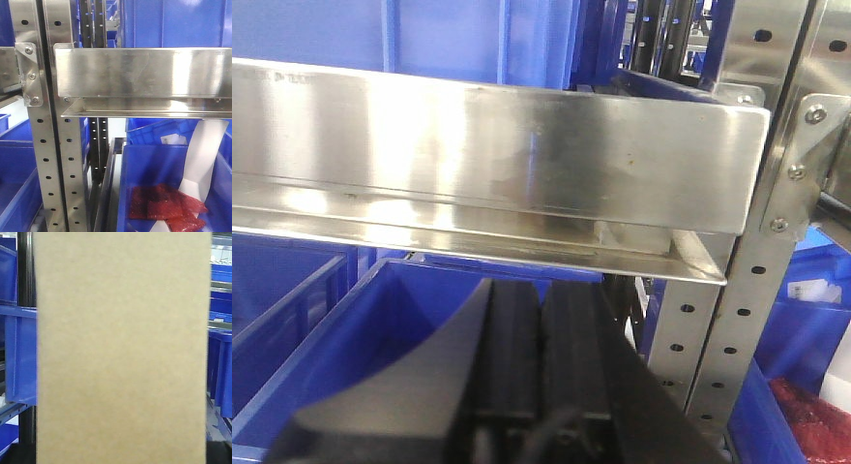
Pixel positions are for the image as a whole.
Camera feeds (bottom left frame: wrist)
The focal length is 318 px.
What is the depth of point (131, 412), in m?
0.085
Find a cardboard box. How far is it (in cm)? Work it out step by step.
Location: (122, 380)
Edges: (38, 386), (205, 386)
Size in pixels = 205 - 38 = 167 px
Physical size ≈ 4.5 cm
Depth = focal length × physical size / size in pixels = 318 × 4.5 / 167 = 8.6 cm
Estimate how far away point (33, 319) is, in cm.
56.4
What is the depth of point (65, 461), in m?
0.087
